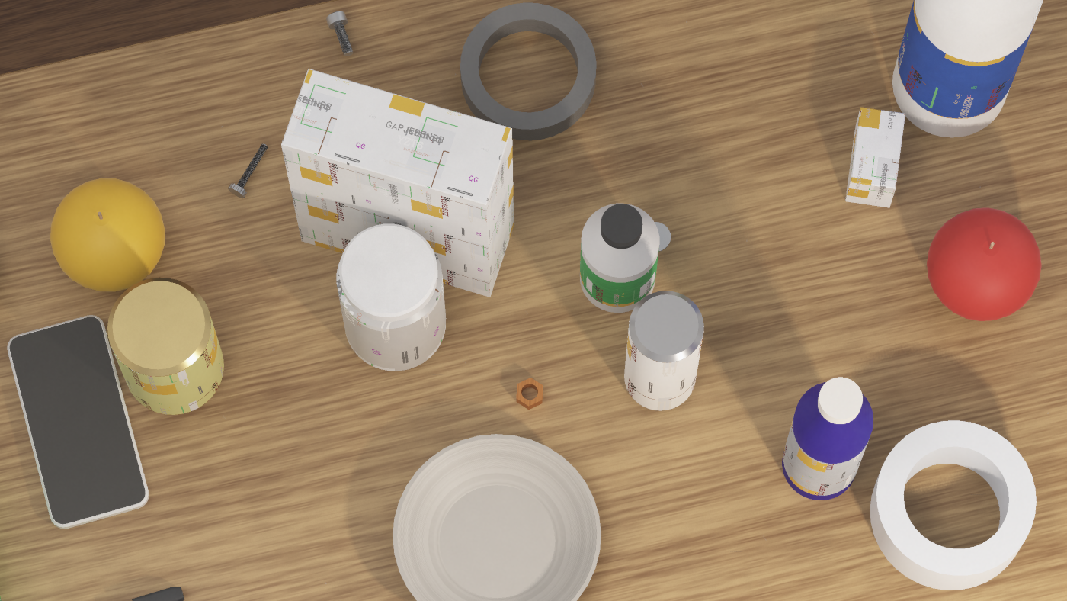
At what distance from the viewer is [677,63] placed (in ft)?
8.255

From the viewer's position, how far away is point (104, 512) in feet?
7.876

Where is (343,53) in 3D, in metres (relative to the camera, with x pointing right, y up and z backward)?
(-0.146, 0.189, -2.510)

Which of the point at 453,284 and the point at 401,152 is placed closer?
the point at 401,152

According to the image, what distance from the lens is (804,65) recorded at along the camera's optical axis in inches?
99.04

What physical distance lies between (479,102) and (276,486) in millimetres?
329

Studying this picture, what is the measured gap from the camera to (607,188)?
248.5 centimetres

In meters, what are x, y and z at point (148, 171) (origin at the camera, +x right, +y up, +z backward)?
(-0.292, 0.098, -2.489)

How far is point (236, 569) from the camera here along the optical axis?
2.396 m

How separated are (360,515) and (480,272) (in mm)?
199

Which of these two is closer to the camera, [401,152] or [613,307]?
[401,152]

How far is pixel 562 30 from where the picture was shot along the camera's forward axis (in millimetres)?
2499

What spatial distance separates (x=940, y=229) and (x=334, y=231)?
44.8 centimetres

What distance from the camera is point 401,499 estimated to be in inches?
93.96

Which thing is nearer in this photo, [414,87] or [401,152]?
[401,152]

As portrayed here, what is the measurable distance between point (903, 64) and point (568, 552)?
0.442 meters

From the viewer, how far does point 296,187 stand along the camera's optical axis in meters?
2.351

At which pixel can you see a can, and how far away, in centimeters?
[166,345], 233.3 centimeters
